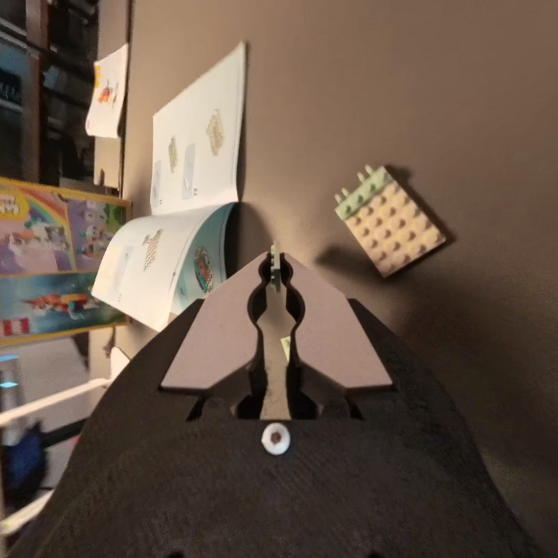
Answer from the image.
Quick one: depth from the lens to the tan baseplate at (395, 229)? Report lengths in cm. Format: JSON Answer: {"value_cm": 12.2}
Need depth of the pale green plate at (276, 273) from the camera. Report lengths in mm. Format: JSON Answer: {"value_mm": 128}
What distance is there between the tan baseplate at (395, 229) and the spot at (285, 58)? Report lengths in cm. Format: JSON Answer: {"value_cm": 15.0}
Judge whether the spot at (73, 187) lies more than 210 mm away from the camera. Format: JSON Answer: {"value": true}
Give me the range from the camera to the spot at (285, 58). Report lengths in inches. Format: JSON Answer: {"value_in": 6.6}
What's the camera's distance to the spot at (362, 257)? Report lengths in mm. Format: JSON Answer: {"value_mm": 136}
